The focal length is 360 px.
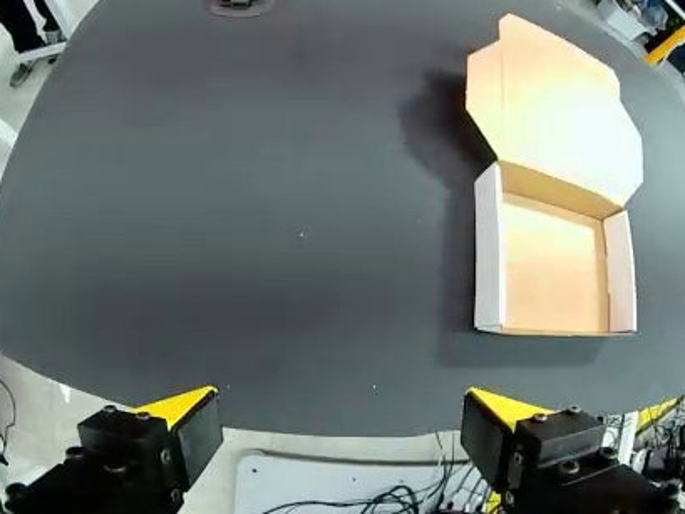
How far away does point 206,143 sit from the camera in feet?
0.951

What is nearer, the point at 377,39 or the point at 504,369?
the point at 504,369

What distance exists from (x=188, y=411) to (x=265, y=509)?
0.985 m

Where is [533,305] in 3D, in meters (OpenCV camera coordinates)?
(0.184, 0.046, 0.303)

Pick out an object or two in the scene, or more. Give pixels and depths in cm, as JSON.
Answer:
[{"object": "box", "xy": [551, 225], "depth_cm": 32.4}]

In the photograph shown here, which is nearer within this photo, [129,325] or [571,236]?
[129,325]

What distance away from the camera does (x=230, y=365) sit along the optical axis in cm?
25.8

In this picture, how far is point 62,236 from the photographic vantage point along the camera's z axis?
0.829 feet

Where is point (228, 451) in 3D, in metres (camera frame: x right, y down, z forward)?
(-0.337, 0.571, 0.892)

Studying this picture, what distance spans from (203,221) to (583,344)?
0.394 m

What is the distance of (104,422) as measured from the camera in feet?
0.212

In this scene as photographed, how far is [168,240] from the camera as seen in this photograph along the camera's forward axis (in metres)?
0.269

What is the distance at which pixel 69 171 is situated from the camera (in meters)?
0.264

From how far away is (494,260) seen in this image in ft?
0.892

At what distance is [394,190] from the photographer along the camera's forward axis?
306 millimetres

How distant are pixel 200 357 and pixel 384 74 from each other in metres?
0.320

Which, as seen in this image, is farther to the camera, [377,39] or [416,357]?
[377,39]

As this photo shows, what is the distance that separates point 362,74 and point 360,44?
0.047m
